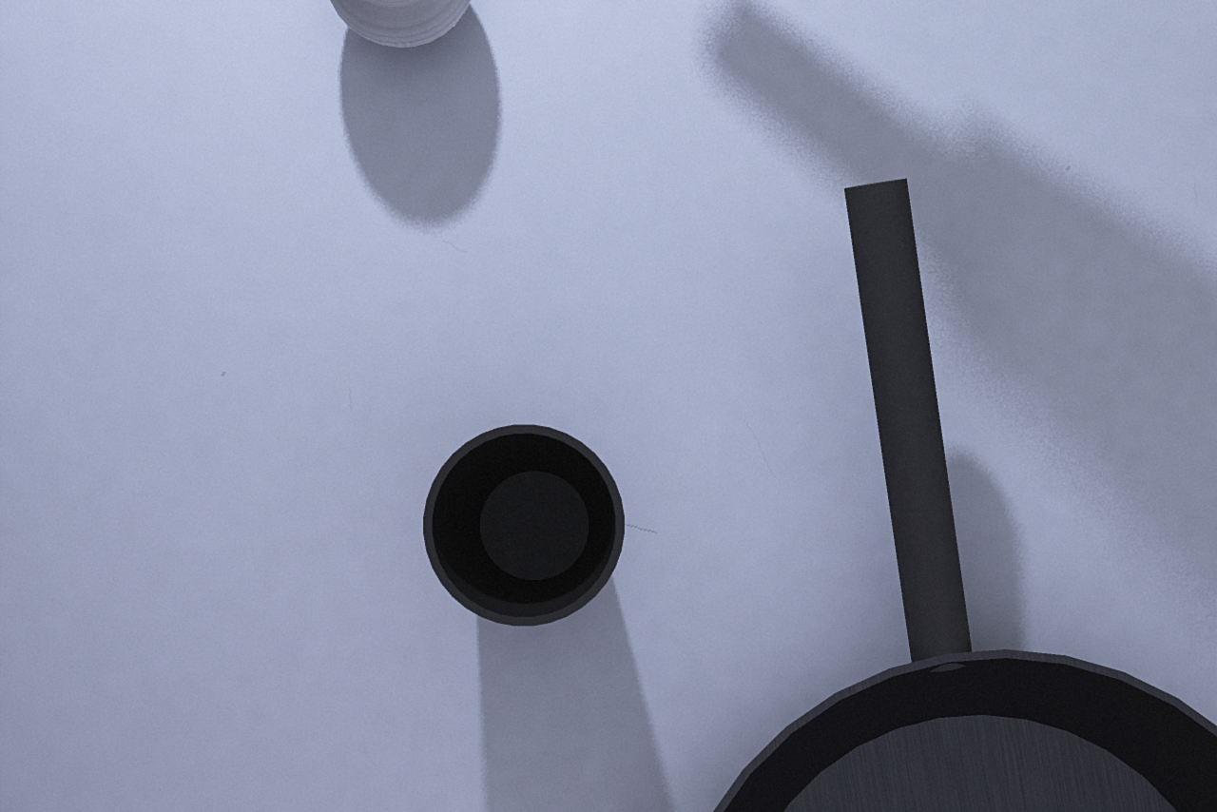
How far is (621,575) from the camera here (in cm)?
66.8

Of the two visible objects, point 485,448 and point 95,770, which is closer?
point 485,448

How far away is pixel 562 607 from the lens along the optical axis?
58.9cm

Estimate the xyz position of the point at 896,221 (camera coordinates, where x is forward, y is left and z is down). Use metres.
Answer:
(0.604, -0.098, -0.063)

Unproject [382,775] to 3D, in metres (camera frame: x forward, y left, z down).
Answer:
(0.663, 0.085, 0.138)

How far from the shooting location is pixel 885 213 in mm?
603

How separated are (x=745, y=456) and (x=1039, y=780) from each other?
0.162 m

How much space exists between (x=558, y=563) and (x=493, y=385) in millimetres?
72

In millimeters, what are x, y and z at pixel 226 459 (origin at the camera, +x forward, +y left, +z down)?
(671, 145, 20)

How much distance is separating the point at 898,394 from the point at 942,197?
10.5 centimetres

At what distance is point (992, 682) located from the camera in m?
0.637

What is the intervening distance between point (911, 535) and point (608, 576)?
111 millimetres

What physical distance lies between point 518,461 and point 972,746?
0.200 m

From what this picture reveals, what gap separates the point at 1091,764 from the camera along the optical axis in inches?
25.92

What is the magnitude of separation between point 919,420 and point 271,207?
25.9 centimetres

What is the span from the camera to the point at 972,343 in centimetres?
67.4

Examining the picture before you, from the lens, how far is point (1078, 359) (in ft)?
2.208

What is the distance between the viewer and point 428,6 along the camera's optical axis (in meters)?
0.637

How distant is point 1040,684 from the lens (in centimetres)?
63.5
